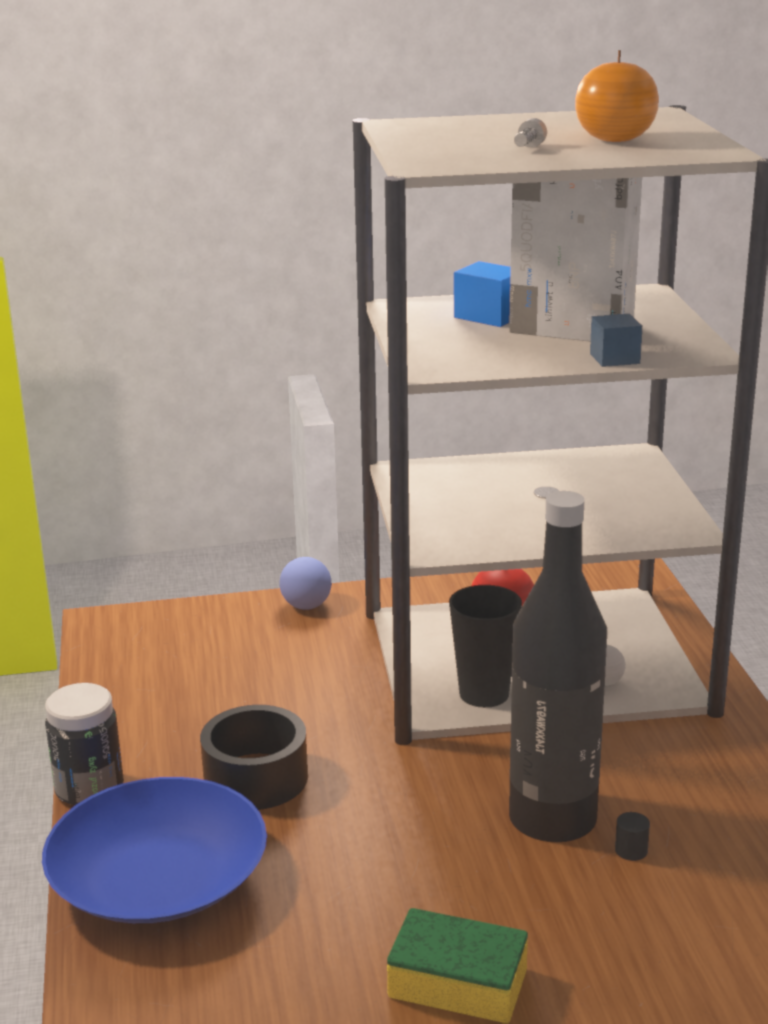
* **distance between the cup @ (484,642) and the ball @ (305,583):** 0.9 ft.
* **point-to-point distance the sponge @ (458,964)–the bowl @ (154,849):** 1.0 ft.
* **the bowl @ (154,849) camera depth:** 4.0 ft.
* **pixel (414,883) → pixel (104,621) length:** 1.8 ft.
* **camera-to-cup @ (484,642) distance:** 4.5 ft.
